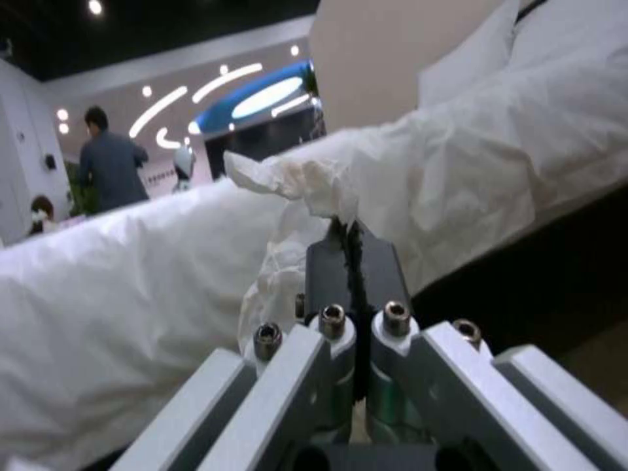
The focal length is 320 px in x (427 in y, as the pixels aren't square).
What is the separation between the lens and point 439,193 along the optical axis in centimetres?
52.4

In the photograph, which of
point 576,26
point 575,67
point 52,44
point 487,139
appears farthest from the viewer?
point 52,44

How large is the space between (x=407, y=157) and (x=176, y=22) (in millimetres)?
5244

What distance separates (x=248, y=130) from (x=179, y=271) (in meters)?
5.003

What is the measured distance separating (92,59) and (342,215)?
18.970 ft

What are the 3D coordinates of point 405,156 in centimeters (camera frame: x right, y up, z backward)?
(15.1, 10.0, -52.7)

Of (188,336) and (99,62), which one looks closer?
(188,336)

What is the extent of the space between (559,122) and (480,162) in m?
0.185

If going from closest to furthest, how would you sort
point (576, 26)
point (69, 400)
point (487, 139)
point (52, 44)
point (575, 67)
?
1. point (69, 400)
2. point (487, 139)
3. point (575, 67)
4. point (576, 26)
5. point (52, 44)

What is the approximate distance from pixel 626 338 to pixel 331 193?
103.5cm

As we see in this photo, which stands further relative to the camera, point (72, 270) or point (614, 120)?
point (614, 120)

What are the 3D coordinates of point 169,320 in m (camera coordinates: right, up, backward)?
(-0.200, -0.088, -0.437)

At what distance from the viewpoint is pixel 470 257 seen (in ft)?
1.759

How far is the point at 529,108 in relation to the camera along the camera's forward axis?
22.72 inches

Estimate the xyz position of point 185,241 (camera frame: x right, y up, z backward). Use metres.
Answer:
(-0.183, -0.006, -0.449)

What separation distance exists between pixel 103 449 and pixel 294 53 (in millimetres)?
5260

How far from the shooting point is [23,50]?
4.250 m

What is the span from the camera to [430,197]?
20.57 inches

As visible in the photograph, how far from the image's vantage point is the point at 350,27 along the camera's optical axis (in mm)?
2978

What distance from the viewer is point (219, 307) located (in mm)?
448

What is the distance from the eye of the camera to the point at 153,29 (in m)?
4.646

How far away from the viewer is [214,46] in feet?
16.062

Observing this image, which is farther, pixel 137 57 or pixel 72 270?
pixel 137 57
